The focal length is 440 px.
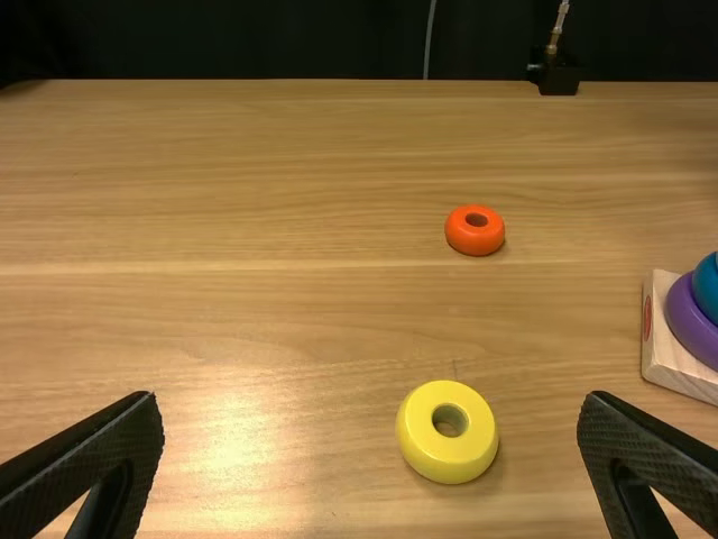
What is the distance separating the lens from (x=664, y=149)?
44.5cm

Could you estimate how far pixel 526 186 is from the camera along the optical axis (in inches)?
15.33

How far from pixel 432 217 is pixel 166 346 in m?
0.216

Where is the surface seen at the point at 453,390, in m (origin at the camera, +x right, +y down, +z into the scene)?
(0.045, 0.061, 0.217)

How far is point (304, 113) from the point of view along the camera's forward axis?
0.492 meters

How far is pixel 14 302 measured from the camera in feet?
0.920

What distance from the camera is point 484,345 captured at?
262 mm

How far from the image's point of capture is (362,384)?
0.791 feet

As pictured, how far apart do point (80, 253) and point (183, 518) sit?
0.215 meters

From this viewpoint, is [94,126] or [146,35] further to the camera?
[146,35]

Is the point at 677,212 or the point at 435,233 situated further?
the point at 677,212

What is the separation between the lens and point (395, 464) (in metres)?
0.209

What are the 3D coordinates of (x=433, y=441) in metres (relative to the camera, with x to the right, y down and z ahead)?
(0.032, 0.079, 0.197)

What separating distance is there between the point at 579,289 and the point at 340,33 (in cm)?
44.0

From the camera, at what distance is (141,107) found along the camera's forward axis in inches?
19.64

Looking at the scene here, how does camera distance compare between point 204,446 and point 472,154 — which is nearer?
point 204,446

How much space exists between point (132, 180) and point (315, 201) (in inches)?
6.62

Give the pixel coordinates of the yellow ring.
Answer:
(448,463)
